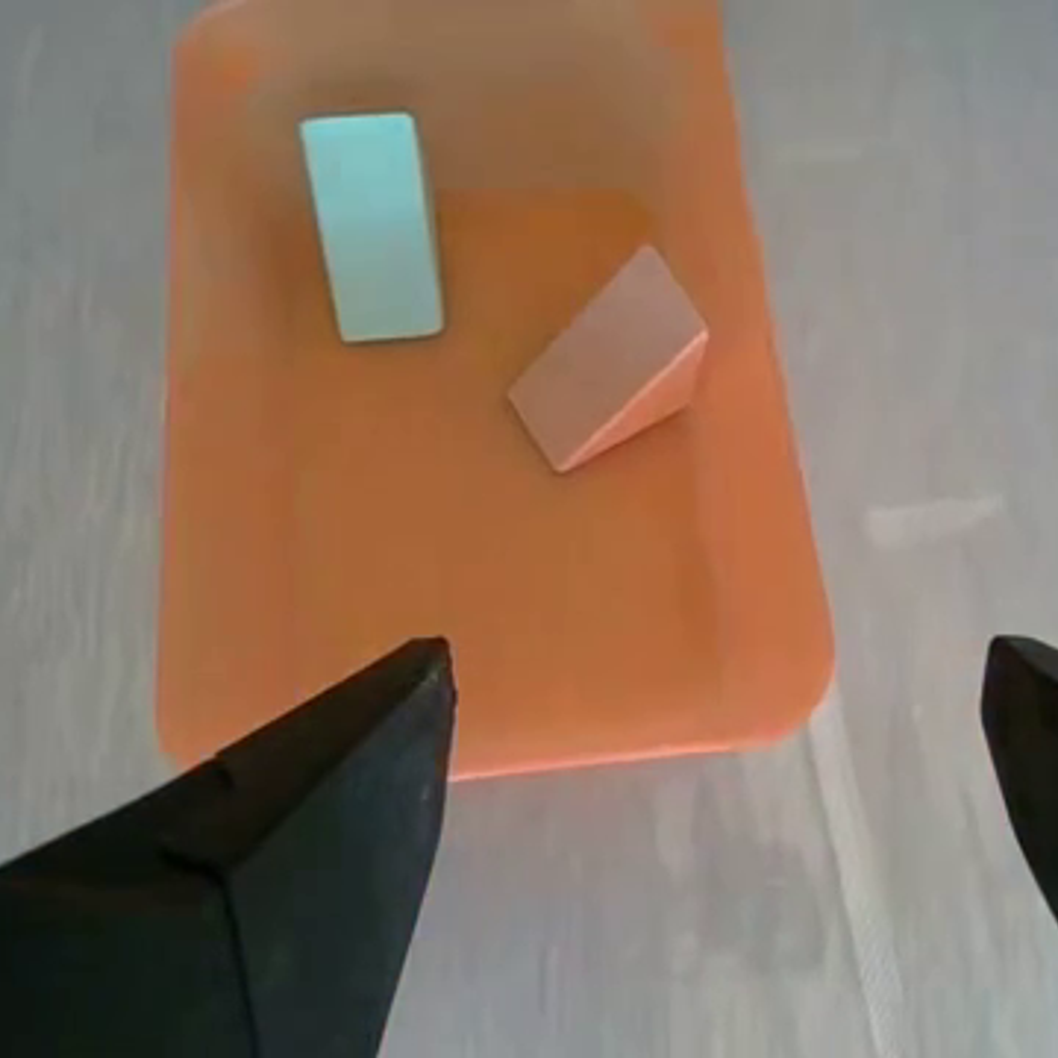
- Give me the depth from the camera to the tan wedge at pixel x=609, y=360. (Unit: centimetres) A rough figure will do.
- 25 cm
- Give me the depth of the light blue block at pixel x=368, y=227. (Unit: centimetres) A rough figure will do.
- 25 cm
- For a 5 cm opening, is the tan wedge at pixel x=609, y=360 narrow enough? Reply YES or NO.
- YES
